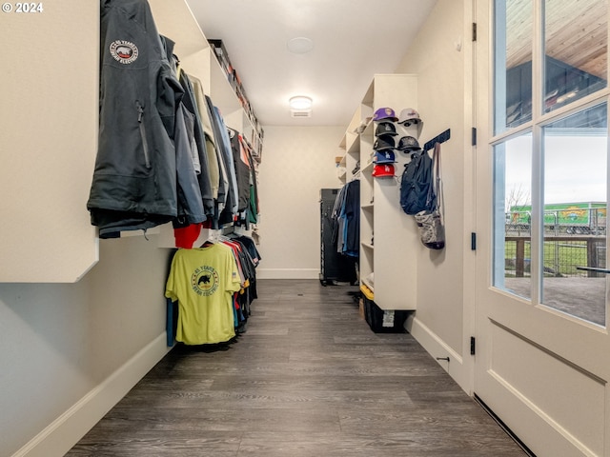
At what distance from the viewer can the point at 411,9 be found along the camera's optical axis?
2.16 metres

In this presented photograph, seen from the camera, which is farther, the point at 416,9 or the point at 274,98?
the point at 274,98

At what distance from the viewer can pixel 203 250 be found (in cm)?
210

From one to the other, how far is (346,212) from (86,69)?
2.57 metres

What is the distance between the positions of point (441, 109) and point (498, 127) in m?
0.61

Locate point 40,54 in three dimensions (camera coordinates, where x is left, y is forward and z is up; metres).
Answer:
(0.80, 0.87, 0.53)

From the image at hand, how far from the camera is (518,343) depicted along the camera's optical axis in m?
1.30

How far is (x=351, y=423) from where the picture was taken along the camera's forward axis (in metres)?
1.39

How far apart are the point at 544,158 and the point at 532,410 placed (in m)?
1.06

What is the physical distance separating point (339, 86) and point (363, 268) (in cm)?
220

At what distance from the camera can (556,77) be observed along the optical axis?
3.68 ft

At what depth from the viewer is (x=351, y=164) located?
12.0 ft

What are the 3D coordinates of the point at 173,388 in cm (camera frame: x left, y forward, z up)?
(77, 168, -94)

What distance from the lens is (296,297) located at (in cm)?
369

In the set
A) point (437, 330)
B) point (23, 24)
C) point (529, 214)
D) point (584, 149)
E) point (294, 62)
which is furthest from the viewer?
point (294, 62)

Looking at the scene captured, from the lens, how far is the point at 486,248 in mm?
1532

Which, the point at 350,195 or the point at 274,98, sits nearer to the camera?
the point at 350,195

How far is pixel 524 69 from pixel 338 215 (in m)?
2.21

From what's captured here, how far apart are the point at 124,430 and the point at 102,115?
1402mm

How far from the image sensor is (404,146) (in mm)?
2311

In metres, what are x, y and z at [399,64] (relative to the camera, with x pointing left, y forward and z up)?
(-0.97, 2.91, 1.68)

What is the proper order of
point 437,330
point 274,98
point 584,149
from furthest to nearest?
point 274,98, point 437,330, point 584,149

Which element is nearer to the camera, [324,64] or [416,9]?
[416,9]
